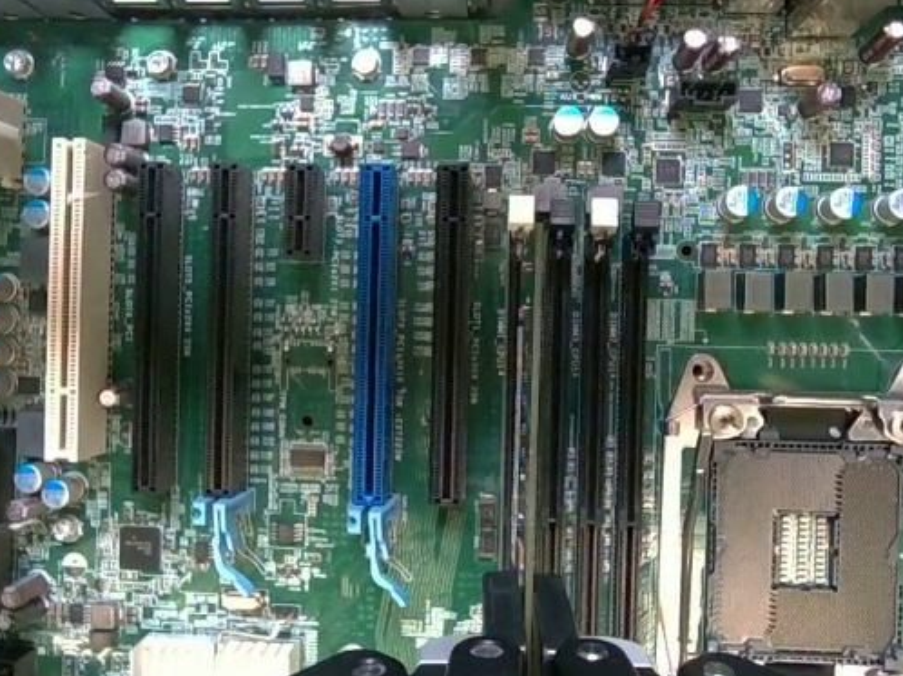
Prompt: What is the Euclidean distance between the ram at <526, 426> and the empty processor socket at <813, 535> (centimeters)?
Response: 8.2 cm

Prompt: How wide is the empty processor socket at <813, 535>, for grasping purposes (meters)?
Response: 0.049 m

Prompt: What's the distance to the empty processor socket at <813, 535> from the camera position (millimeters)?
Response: 190 mm

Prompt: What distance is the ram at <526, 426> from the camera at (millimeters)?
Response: 194 mm

